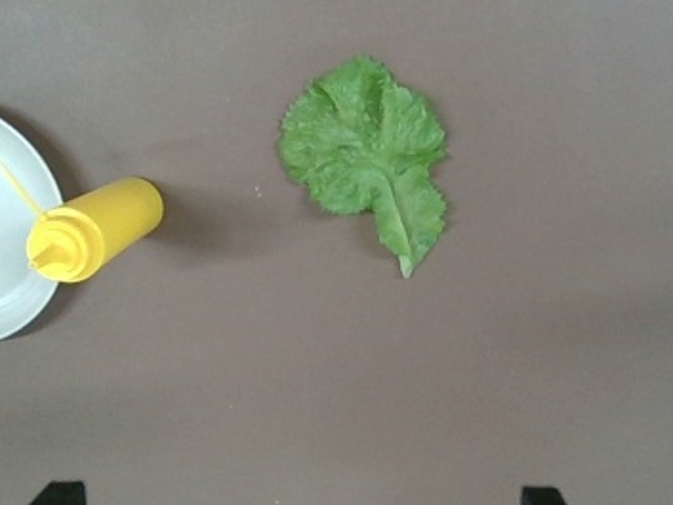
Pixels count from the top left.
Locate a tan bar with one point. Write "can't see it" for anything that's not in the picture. can't see it
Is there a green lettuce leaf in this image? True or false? True
